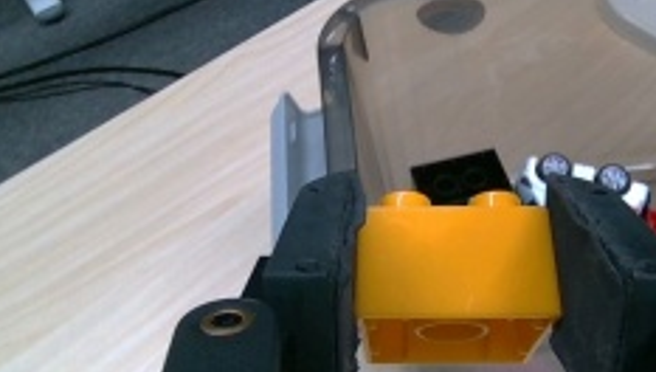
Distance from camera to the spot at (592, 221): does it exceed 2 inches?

yes

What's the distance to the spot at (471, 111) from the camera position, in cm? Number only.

31

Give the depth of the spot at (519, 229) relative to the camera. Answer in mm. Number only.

96

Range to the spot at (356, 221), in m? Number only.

0.09

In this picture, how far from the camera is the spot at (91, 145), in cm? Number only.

42

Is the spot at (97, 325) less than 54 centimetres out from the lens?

yes

